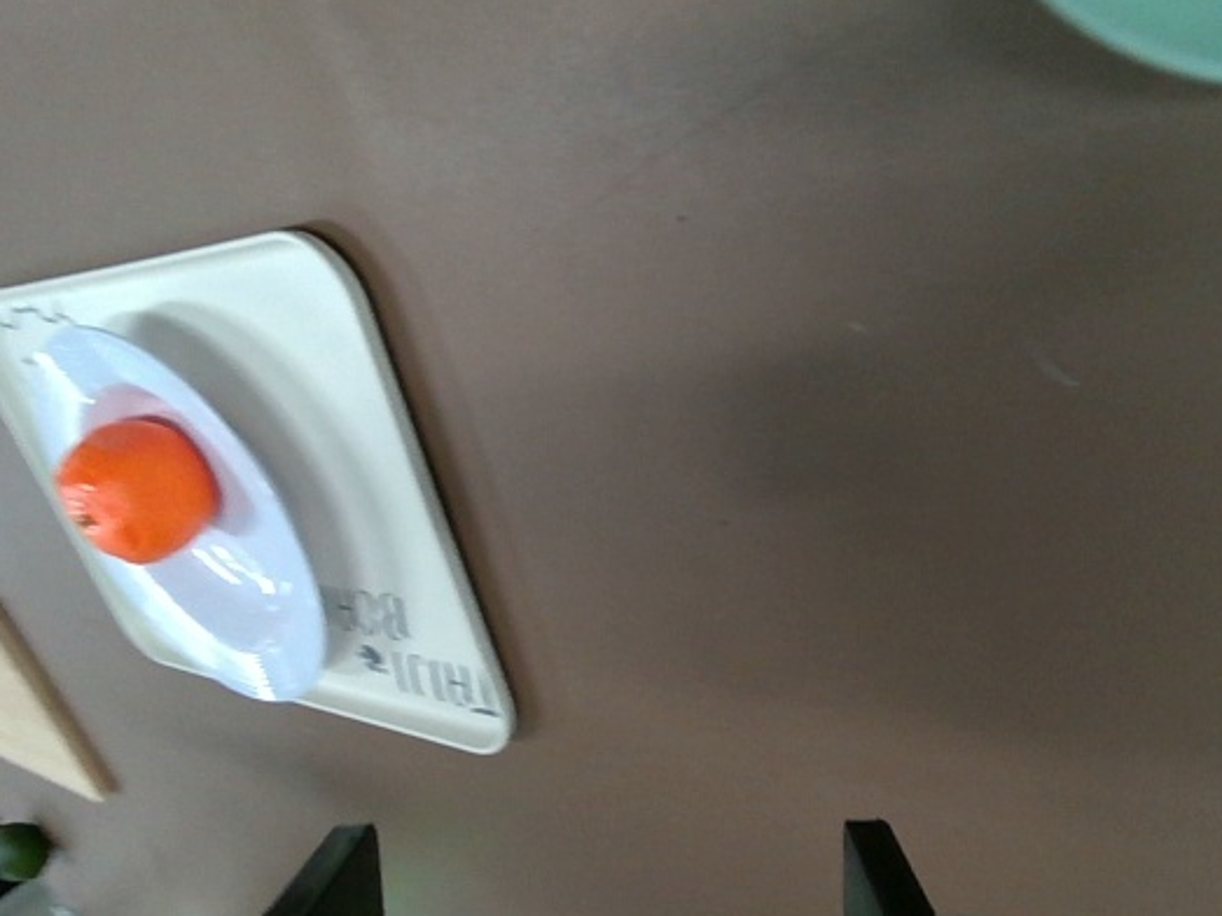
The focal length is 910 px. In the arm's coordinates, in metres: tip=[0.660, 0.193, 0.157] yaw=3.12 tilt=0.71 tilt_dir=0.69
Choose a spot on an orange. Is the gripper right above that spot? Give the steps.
Orange: pixel (136, 482)
Where the gripper would land: (912, 479)
Error right in the image ≈ -0.379 m
Error up in the image ≈ -0.088 m
Image right, in the arm's axes = (cos(yaw), sin(yaw)) = (cos(3.12), sin(3.12)) = (-1.000, 0.022)
Image up, in the arm's axes = (-sin(yaw), cos(yaw)) = (-0.022, -1.000)
Move = error right · image right + error up · image up = -0.379 · (-1.000, 0.022) + (-0.088) · (-0.022, -1.000) = (0.381, 0.080) m
Target = tip + move = (0.660, 0.193) + (0.381, 0.080) = (1.041, 0.273) m
Distance to move = √(0.381² + 0.080²) = 0.389 m
Lined up (within 0.02 m)? 0.389 ≥ 0.02, so no
